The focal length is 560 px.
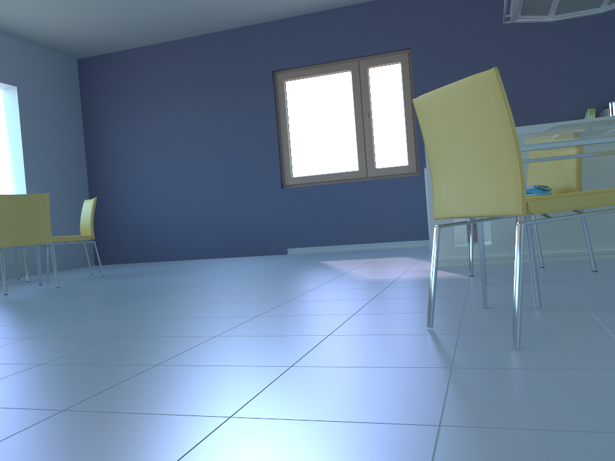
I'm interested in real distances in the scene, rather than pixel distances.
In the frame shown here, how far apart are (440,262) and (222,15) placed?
3724 mm

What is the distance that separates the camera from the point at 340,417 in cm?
102

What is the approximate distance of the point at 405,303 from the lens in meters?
2.23

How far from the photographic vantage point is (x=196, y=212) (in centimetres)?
636

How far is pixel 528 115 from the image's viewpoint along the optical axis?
527cm

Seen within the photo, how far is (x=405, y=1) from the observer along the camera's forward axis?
5.56 m

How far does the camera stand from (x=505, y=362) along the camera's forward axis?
4.23ft

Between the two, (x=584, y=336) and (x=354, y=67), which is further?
(x=354, y=67)

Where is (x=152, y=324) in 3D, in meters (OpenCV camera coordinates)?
(-0.61, 0.37, 2.19)

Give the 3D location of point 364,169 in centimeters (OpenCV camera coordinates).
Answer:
(59, -63, 580)

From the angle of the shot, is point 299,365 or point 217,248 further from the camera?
point 217,248

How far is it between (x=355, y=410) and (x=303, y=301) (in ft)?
4.76

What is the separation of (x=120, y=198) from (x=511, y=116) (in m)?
5.92

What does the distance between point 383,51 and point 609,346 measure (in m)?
4.76

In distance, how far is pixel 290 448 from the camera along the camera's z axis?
89 centimetres

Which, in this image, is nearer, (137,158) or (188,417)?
(188,417)

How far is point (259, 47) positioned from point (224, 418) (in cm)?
552

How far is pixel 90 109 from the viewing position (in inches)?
265

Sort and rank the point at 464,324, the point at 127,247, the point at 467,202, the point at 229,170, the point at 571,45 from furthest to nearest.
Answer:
the point at 127,247, the point at 229,170, the point at 571,45, the point at 464,324, the point at 467,202

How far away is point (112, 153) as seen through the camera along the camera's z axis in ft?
21.9

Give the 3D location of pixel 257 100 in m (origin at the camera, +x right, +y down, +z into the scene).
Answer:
(-0.54, -1.41, 6.08)

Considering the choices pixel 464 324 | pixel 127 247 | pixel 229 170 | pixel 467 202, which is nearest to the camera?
pixel 467 202

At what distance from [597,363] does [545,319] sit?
0.50 meters
